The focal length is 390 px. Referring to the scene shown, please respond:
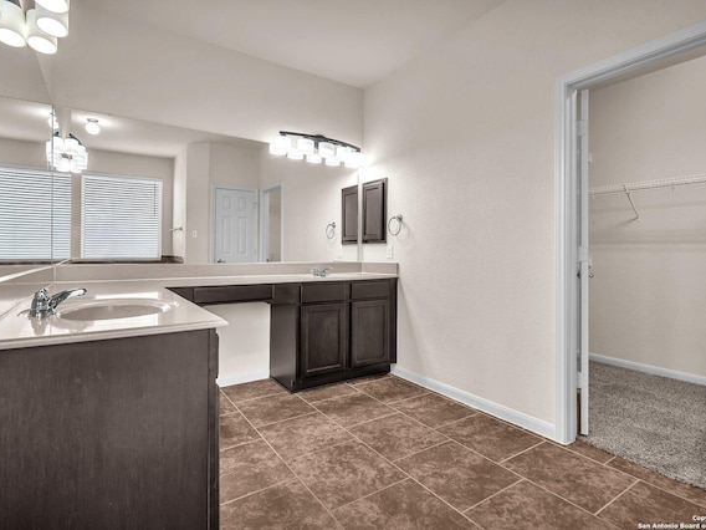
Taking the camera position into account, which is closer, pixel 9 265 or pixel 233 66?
pixel 9 265

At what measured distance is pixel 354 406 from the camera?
2680 millimetres

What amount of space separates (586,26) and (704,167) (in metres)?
1.89

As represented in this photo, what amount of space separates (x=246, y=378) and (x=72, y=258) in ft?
4.88

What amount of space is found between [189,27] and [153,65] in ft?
1.18

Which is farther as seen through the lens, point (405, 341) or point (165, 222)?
point (405, 341)

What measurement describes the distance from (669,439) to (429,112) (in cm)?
258

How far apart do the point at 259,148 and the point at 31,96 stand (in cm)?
168

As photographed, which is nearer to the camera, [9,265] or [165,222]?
[9,265]

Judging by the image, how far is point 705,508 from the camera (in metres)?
1.61

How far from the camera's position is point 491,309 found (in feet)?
8.54

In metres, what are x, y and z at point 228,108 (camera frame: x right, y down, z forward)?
(-0.96, -1.20, 3.01)

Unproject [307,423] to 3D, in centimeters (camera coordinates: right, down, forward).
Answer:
(-28, 96, 239)

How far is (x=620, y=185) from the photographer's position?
356 cm

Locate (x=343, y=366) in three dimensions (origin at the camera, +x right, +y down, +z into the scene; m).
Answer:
(-0.07, 0.80, 3.10)

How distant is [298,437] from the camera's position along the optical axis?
221cm

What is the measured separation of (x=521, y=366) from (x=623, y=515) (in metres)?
0.94

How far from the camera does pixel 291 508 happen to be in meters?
1.59

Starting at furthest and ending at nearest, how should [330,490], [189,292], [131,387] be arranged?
[189,292], [330,490], [131,387]

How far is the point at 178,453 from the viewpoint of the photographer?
1.19m

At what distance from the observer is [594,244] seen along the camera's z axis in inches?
152

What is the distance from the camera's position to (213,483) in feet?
4.15

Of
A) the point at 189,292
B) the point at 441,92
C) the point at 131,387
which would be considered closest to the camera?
the point at 131,387
